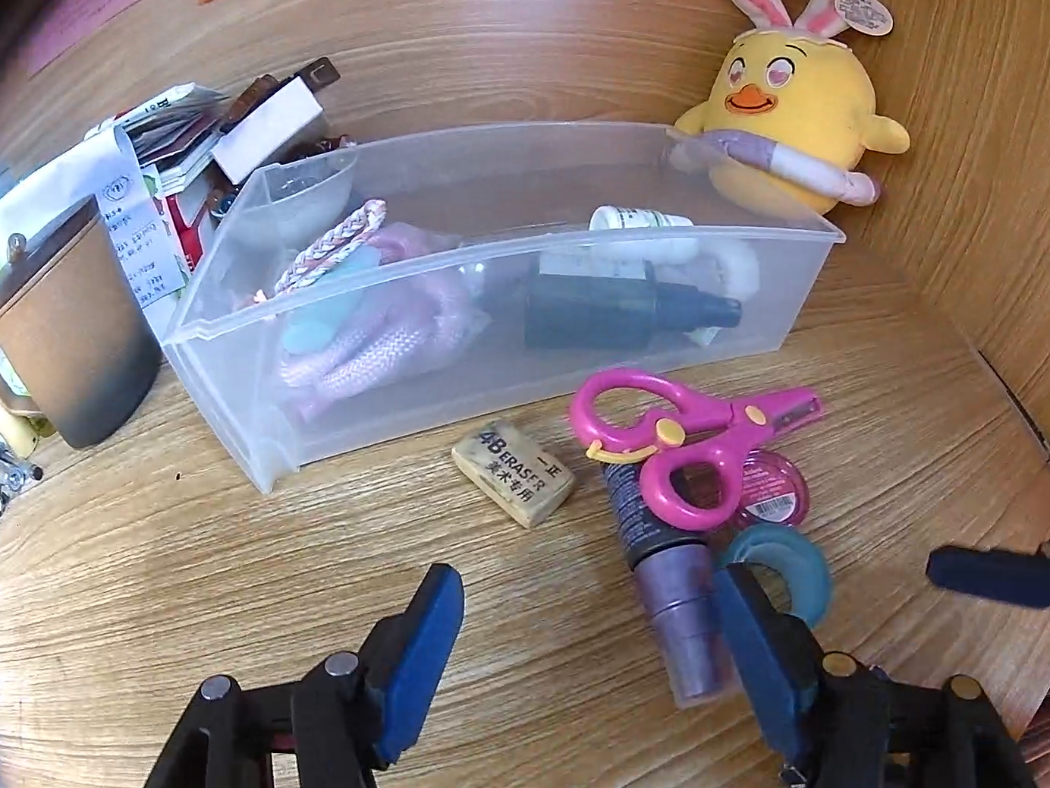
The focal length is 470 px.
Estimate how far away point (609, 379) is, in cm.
14.9
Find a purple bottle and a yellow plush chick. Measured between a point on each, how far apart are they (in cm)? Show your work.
Purple bottle: pixel (667, 559), depth: about 12.6 cm
Yellow plush chick: pixel (789, 86), depth: about 23.5 cm
Gap across the image: about 31.9 cm
Depth gap = 23.5 - 12.6 = 10.9 cm
Total distance = sqrt(gap across the image^2 + depth gap^2) = sqrt(31.9^2 + 10.9^2) = 33.7 cm
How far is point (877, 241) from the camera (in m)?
0.34
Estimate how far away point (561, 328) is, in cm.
15.8
